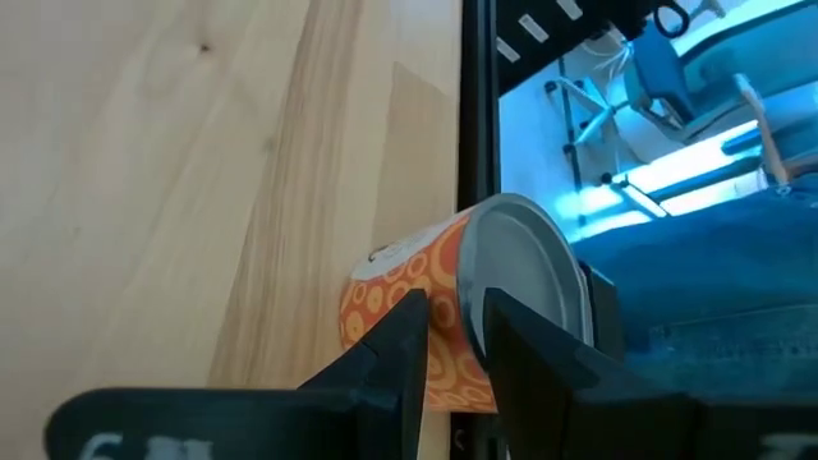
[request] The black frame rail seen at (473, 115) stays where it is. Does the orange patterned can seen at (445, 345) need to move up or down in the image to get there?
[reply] Up
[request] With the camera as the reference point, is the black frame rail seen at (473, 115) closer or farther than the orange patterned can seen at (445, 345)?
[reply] Farther
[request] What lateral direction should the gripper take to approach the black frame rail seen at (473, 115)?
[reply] Right
